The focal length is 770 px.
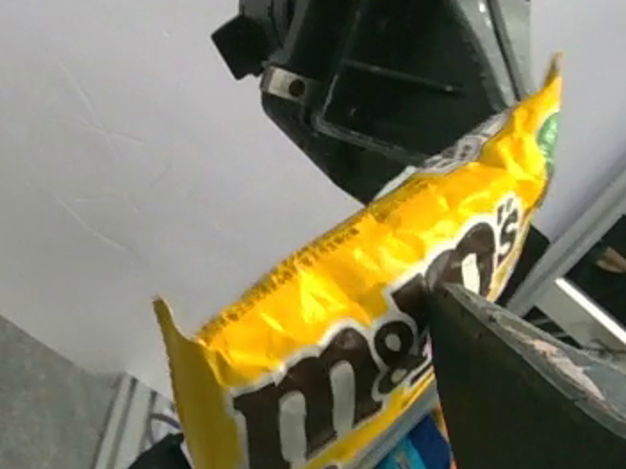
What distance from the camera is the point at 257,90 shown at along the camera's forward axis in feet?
2.706

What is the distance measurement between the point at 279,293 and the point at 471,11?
0.125 meters

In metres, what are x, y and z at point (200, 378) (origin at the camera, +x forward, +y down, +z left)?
(0.131, 0.025, 0.020)

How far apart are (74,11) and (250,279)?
14.09 inches

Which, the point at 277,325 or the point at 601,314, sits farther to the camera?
the point at 601,314

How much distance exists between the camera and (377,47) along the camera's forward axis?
0.256 m

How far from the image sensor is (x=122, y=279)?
0.887m

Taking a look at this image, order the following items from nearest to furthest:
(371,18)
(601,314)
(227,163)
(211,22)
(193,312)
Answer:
(371,18), (211,22), (227,163), (193,312), (601,314)

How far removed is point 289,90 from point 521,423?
179mm

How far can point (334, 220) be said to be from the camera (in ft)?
2.902

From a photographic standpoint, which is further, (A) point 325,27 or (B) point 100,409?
(B) point 100,409

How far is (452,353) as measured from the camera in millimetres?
139

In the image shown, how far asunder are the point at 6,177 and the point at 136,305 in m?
0.212

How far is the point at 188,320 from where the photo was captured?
0.912m

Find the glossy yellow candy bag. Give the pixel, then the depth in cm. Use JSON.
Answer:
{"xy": [339, 345], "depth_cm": 14.2}

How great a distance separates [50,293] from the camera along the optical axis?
88.5cm

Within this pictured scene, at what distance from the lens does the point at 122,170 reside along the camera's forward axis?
84.3 centimetres

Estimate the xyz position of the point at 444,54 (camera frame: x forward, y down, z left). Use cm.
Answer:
(23.7, -5.5, -3.9)
